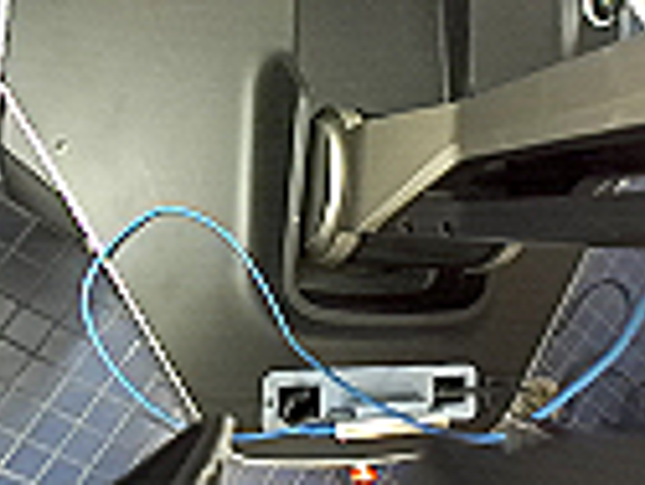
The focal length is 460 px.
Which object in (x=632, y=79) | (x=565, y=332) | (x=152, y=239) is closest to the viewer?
(x=632, y=79)

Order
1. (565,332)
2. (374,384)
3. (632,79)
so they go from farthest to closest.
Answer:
(565,332), (374,384), (632,79)

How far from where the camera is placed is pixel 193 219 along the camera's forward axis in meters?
0.37

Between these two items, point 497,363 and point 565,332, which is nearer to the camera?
point 497,363

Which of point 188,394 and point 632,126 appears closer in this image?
point 632,126

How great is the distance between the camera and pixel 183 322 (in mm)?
365

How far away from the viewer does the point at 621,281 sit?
1.06m

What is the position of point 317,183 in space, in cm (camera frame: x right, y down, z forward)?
(-0.5, -4.6, 35.9)

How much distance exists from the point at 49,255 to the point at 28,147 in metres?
0.33

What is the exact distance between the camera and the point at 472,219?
0.774 ft

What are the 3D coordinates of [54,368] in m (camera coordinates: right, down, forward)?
(-0.382, 0.180, 0.621)

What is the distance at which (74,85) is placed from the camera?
13.56 inches

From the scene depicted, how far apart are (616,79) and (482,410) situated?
1.261 ft

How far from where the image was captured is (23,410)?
1.993ft

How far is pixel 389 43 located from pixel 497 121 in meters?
0.32

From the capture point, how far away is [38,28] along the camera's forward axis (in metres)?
0.34

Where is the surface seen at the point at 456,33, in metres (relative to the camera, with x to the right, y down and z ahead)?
(0.142, -0.224, 0.509)

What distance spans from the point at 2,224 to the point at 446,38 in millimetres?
605

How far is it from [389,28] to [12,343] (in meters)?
0.63

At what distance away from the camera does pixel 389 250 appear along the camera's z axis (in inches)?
14.15

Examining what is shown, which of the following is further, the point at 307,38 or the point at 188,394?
the point at 307,38

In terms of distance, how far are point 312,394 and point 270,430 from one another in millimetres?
54

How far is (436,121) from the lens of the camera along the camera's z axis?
251mm
